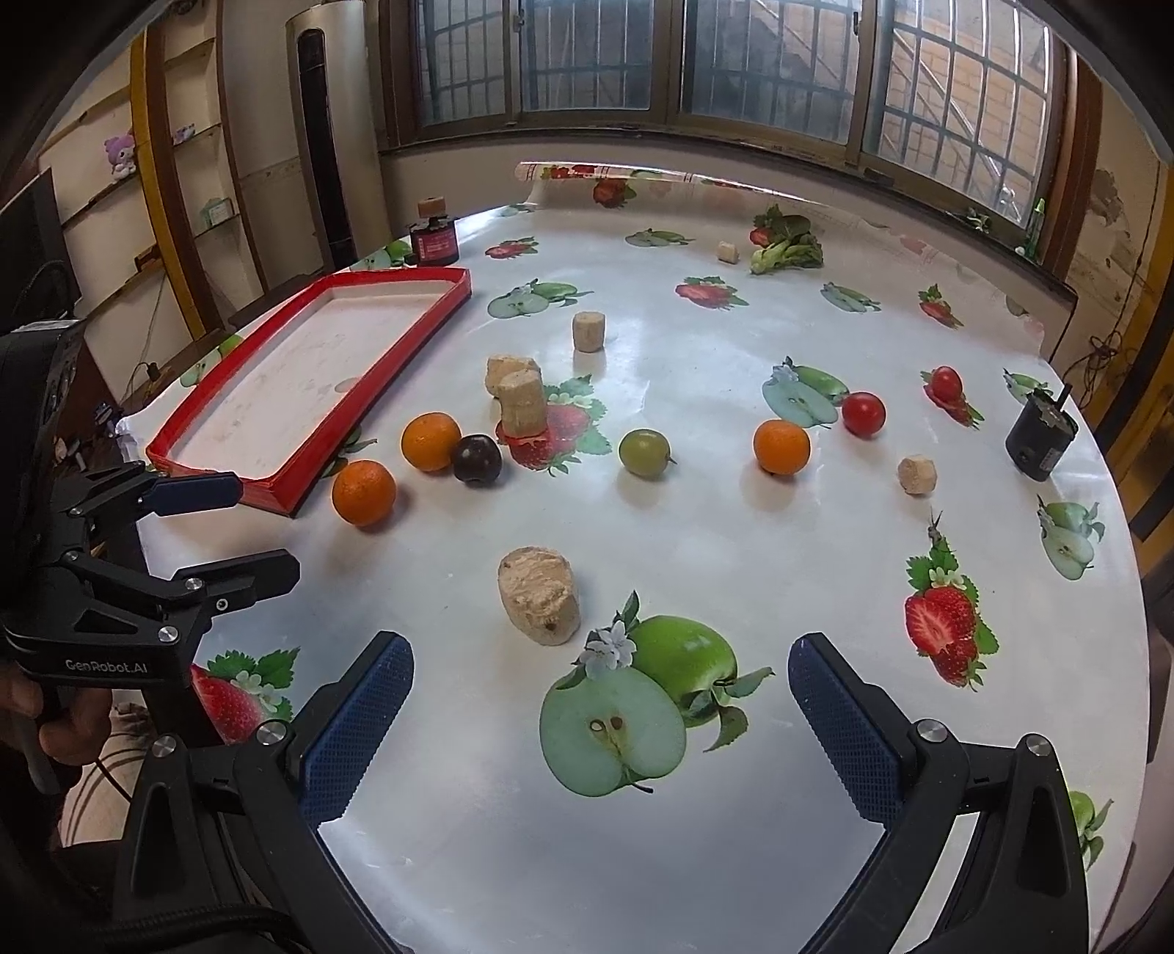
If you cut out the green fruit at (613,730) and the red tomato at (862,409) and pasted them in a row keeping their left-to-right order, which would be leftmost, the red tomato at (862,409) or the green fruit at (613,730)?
the green fruit
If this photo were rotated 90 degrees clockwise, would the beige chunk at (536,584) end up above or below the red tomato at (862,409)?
above
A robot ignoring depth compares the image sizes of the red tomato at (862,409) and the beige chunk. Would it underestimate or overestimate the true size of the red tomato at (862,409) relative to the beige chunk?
underestimate
